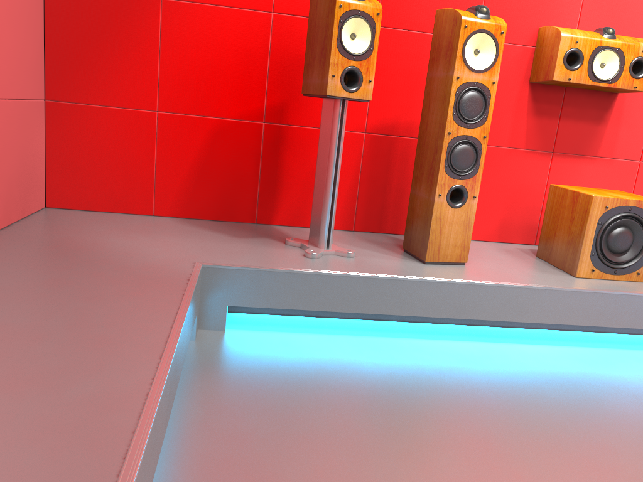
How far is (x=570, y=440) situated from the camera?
1.58 m

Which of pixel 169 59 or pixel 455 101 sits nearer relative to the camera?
pixel 455 101

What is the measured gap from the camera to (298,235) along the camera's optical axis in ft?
8.70

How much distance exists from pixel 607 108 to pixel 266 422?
7.97 feet

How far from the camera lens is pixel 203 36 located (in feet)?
8.40

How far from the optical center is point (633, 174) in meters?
2.98

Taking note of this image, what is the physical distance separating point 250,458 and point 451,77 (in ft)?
5.24

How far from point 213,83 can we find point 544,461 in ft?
6.77

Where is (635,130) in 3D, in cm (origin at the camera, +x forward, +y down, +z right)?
(292, -58, 165)

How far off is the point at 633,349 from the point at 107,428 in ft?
7.09

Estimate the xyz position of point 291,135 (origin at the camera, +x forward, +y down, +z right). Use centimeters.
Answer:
(271, -51, -15)

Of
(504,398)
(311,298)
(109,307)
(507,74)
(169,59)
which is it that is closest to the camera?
(109,307)

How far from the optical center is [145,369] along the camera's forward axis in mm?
1203

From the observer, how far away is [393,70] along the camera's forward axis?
2.70m

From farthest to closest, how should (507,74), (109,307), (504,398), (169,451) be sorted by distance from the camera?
(507,74) → (504,398) → (109,307) → (169,451)

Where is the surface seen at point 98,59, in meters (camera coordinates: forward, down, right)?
(2.53, -0.82, -1.01)

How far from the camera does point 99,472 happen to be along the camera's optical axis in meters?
0.86

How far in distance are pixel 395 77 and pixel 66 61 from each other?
1521 millimetres

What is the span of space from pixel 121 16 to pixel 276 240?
122 centimetres

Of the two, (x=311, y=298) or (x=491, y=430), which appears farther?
(x=311, y=298)

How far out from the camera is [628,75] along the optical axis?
2607 millimetres

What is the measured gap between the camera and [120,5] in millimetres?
2488

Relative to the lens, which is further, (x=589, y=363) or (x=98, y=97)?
(x=98, y=97)
